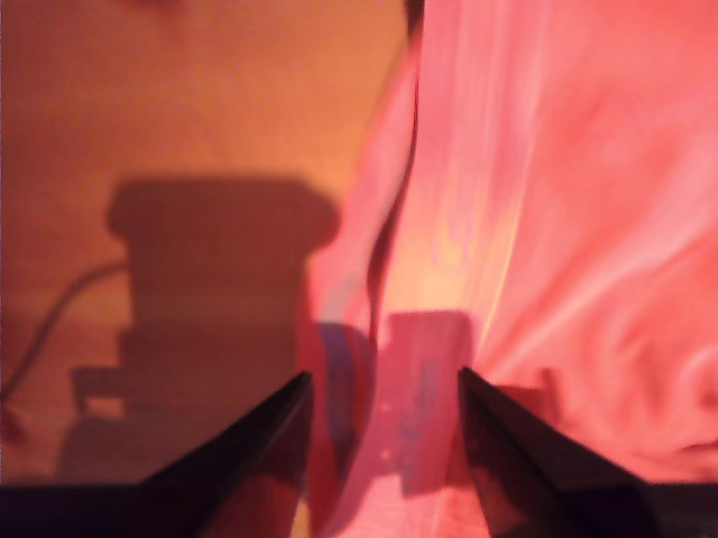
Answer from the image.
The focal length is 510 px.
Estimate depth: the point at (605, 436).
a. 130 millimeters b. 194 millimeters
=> b
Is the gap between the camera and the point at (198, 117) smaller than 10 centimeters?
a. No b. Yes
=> a
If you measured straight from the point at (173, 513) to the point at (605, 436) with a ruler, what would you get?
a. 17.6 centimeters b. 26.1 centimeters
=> a
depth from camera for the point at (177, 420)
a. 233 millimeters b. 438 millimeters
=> a
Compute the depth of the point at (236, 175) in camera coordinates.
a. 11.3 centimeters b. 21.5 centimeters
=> b
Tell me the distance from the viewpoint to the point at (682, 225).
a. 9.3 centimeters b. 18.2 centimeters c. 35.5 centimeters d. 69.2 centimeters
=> b
